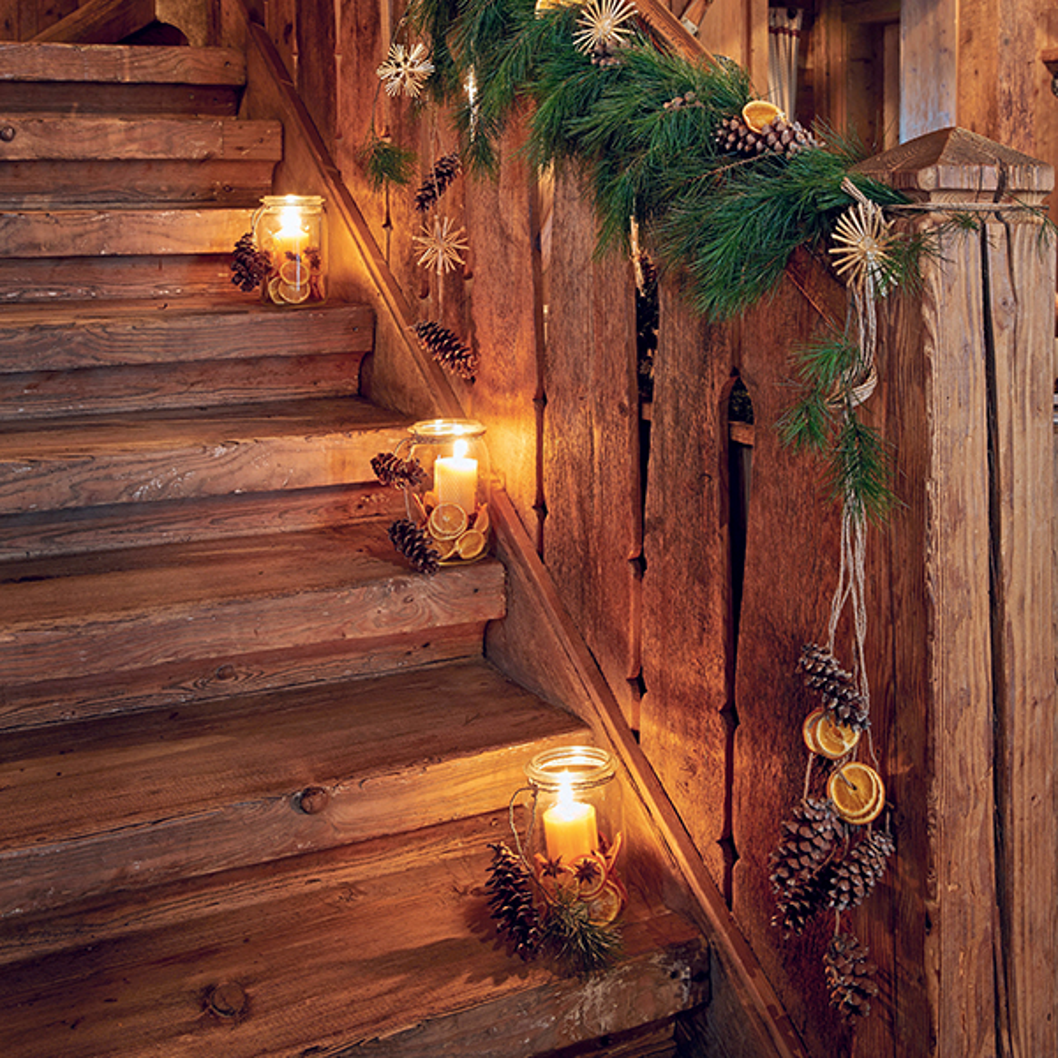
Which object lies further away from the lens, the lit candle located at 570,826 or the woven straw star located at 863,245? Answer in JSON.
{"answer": "lit candle"}
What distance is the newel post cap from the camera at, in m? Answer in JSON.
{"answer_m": 1.67}
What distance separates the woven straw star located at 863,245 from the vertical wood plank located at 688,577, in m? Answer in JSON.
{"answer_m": 0.50}
